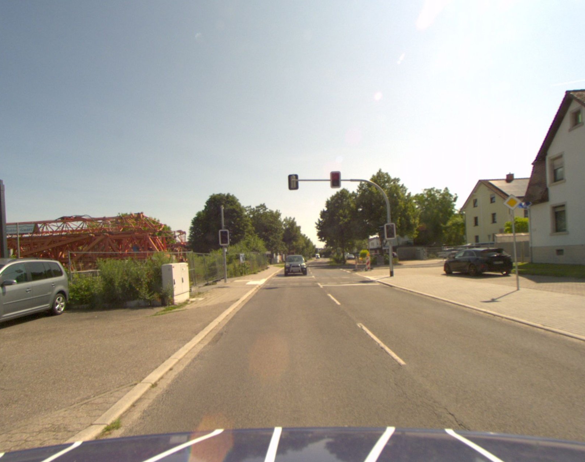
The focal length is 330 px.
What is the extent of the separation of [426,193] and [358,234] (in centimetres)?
3107

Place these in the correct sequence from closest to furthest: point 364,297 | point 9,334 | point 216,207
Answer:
point 9,334
point 364,297
point 216,207

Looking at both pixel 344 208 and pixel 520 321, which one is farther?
pixel 344 208

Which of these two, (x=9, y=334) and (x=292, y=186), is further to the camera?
(x=292, y=186)

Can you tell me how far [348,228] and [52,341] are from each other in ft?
135

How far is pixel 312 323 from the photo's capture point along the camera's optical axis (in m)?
8.13

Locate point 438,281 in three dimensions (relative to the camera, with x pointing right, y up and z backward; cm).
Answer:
(771, -272, -1784)

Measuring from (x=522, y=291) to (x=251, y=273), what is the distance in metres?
20.9

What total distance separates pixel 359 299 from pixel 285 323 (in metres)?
5.27

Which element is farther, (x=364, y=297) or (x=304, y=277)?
(x=304, y=277)

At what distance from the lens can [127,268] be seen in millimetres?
10838

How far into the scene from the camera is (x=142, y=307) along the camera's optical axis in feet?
34.9

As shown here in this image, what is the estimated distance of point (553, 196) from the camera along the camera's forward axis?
2183cm

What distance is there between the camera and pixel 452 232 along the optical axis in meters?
58.6

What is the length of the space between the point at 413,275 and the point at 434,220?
136 feet

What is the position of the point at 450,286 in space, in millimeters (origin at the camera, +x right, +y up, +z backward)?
(7173, -2586, -15296)

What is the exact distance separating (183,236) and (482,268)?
18969 millimetres

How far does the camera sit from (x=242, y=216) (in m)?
67.8

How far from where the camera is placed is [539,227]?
23.1m

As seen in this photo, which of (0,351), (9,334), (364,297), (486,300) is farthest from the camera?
(364,297)

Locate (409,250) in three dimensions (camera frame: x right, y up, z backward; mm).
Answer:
(21959, -3875, -63588)

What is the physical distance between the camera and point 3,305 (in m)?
7.11

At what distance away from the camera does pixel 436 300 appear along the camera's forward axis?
37.5 feet
